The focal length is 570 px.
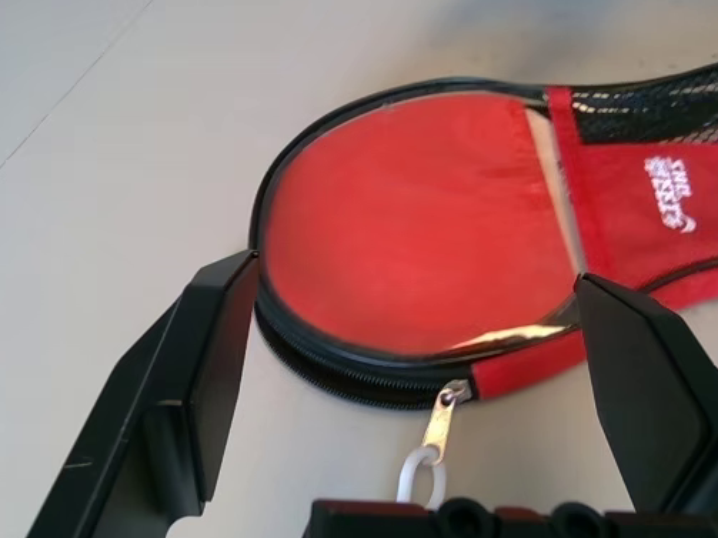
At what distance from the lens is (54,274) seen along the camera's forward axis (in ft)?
1.047

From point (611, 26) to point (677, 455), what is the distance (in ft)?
1.037

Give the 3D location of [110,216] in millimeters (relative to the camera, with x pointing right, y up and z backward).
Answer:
(-146, 31, -334)

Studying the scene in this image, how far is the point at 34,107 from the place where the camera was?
0.426 m

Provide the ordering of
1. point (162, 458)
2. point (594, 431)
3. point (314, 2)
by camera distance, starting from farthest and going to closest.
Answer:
point (314, 2) > point (594, 431) > point (162, 458)

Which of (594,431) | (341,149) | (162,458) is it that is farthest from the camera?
(341,149)

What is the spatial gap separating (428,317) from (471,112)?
0.404 ft

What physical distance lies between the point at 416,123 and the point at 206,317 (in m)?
0.224

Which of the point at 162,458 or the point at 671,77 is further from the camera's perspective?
the point at 671,77

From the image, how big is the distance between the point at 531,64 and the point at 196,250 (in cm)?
21.9

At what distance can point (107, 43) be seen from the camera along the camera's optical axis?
17.93 inches

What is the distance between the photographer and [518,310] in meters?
0.219

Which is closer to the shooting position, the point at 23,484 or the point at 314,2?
the point at 23,484

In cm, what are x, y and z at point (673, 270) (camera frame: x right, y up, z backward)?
(12.0, -0.1, -21.1)

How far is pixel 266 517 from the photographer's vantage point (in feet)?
0.716

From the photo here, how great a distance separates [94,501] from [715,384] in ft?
0.281

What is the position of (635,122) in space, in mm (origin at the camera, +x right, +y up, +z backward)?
(132, 70, -263)

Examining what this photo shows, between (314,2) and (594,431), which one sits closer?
(594,431)

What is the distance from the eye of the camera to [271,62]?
38.2cm

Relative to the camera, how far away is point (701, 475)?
0.261 ft

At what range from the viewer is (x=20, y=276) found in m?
0.325

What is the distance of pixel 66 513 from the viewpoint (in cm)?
6.4

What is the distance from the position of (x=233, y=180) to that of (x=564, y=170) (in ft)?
0.591
